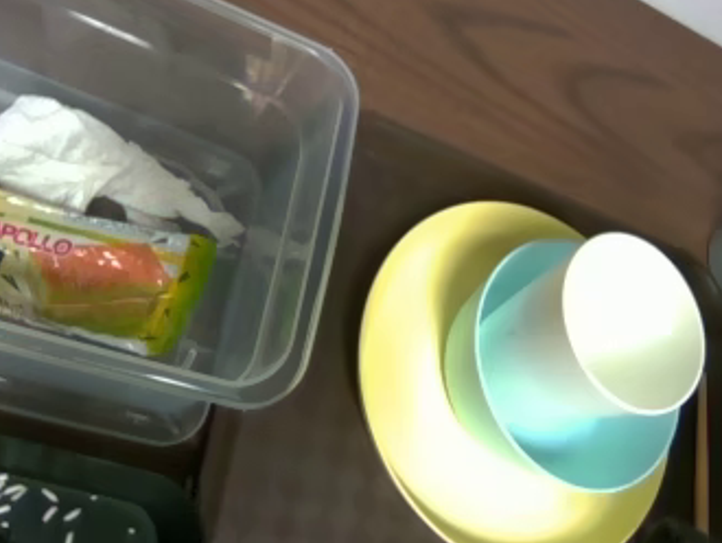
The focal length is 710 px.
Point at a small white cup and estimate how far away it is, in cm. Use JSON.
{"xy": [596, 338], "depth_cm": 29.2}
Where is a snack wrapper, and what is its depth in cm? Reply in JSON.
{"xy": [82, 274], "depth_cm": 27.5}
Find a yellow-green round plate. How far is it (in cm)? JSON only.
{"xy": [537, 528], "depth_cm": 34.4}
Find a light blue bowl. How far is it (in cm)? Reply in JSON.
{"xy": [600, 452], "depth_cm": 33.0}
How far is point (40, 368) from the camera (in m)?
0.261
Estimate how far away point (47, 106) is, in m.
0.275
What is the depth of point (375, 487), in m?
0.323
